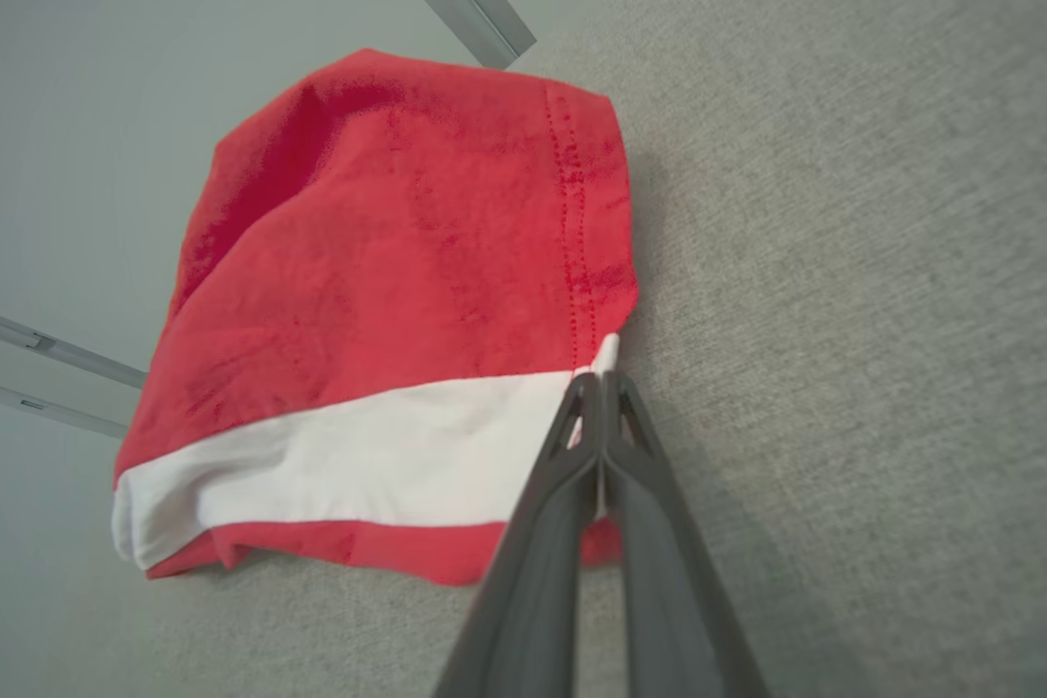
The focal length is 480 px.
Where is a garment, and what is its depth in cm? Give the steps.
Location: (405, 282)
Opposite edges: (322, 557), (471, 68)
Span in the image = √((471 - 322)² + (557 - 68)²) = 511 px
True span ≈ 15.3 cm
Depth = focal length · true span / span in the image = 480 · 15.3 / 511 = 14.4 cm
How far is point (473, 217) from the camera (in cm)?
13.7
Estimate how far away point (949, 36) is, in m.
0.109
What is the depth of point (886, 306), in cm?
9.2
